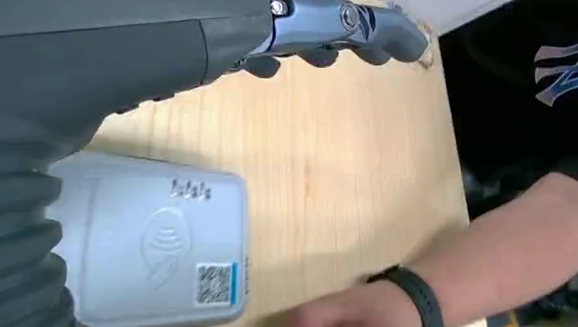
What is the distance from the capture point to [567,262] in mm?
349

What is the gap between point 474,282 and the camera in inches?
13.01

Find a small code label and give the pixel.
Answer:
(215, 285)

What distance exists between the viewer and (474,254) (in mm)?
343

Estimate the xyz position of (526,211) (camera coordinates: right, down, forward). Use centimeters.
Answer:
(23.1, 4.7, 37.0)

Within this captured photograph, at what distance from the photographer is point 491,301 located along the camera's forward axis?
0.33 m

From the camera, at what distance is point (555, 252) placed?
34.6 cm

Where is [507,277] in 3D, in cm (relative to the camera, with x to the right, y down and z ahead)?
(19.2, 10.0, 33.6)

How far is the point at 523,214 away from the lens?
0.37 metres

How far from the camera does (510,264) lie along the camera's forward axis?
33.9 centimetres

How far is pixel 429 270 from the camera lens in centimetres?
33.5
